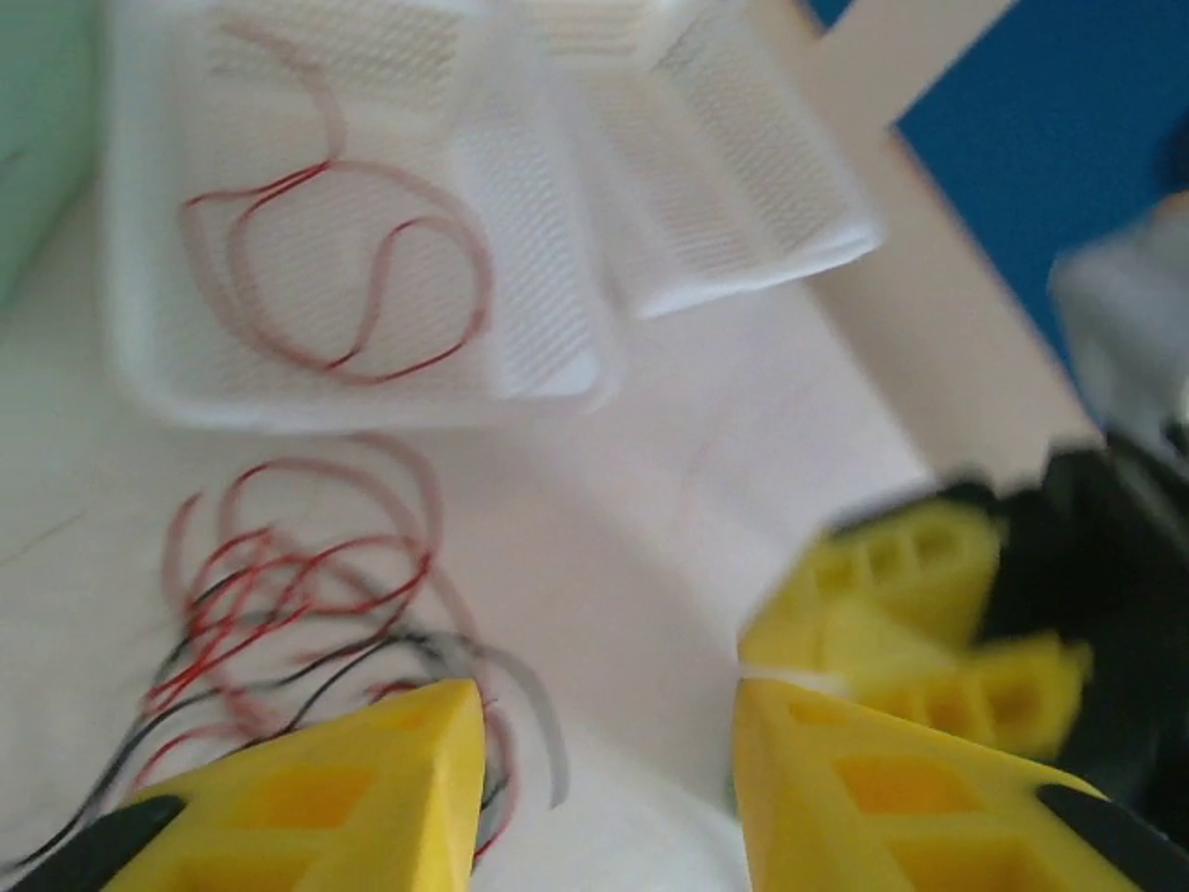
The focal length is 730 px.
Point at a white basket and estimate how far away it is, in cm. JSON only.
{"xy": [435, 82], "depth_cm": 57.4}
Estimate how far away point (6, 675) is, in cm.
34.6
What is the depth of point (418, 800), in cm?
6.6
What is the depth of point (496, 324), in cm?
53.6
